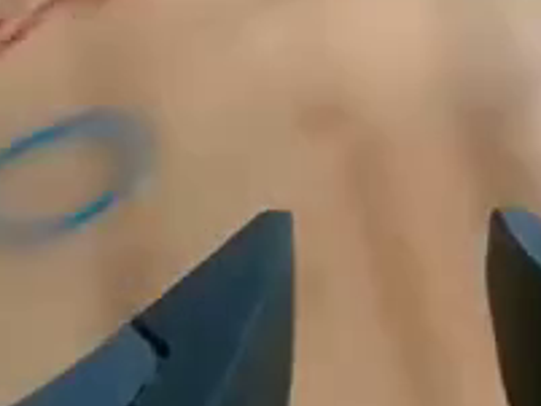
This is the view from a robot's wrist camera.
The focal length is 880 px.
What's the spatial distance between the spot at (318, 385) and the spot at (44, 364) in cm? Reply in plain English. It's about 9.8 cm.
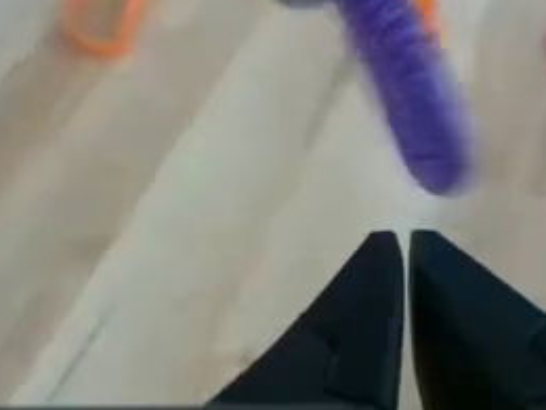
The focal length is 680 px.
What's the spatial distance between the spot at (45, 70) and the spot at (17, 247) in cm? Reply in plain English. It's about 8.0 cm.
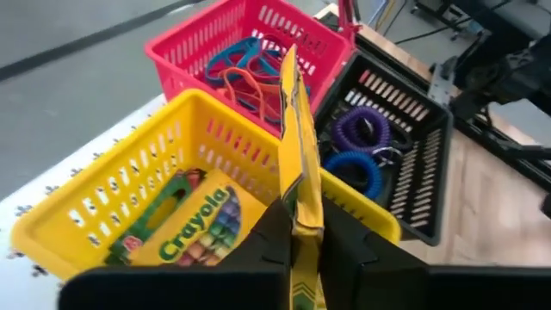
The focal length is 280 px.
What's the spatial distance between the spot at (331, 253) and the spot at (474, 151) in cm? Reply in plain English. It's about 65.4 cm.
